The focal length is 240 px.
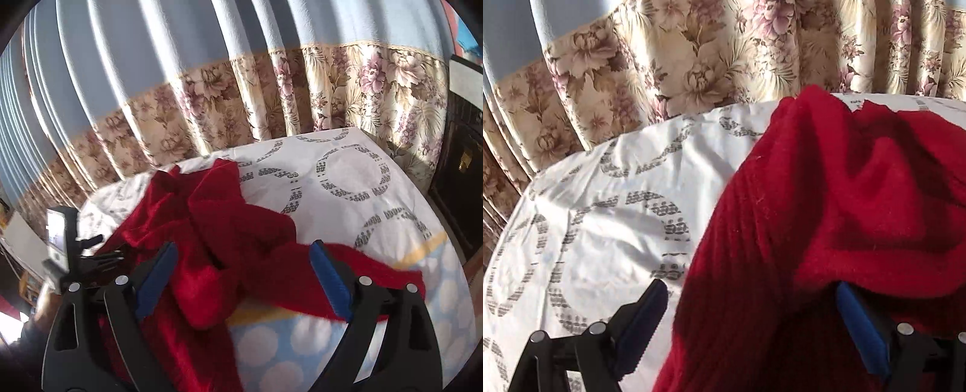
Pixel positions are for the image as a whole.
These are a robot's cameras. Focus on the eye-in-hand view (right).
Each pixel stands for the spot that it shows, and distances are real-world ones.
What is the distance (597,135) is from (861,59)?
0.637 metres

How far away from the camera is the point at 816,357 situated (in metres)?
0.089

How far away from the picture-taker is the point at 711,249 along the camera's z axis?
124mm

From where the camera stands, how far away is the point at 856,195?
0.114 m

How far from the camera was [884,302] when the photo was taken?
3.23 inches

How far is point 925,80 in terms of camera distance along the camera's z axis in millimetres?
376

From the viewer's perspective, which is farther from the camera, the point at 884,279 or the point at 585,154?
the point at 585,154

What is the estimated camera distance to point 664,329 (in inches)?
5.40

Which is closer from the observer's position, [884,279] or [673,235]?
[884,279]

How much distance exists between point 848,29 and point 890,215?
18.61 inches

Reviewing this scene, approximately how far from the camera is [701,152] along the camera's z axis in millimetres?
273

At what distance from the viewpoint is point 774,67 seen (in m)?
0.405

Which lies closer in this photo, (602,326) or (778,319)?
(602,326)

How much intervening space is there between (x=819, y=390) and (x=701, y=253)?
9.5 centimetres

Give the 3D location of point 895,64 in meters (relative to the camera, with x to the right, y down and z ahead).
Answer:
(0.373, -0.313, 0.371)

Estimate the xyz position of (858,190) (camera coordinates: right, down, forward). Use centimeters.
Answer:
(7.3, -0.4, 11.5)

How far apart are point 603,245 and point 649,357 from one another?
0.117m

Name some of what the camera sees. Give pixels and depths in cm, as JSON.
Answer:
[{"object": "pleated curtain", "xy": [711, 46], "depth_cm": 45.0}, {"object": "red knitted sweater", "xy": [866, 211], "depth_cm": 10.5}, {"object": "rumpled white tablecloth", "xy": [596, 223], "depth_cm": 22.7}]
